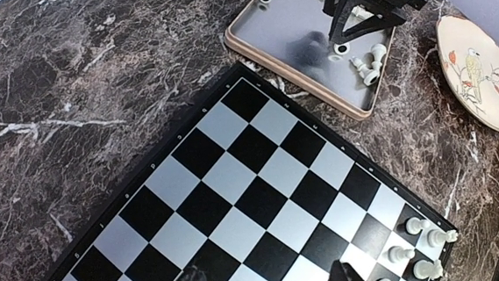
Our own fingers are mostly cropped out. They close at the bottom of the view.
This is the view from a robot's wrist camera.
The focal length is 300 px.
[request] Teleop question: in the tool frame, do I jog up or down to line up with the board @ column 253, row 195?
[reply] Move down.
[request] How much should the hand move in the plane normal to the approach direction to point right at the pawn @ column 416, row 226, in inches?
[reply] Go 5.4 inches to the right and 3.8 inches down.
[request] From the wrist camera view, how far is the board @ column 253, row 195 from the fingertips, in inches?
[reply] That's about 5.4 inches.
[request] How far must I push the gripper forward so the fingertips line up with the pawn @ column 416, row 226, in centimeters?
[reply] Approx. 11.5 centimeters.
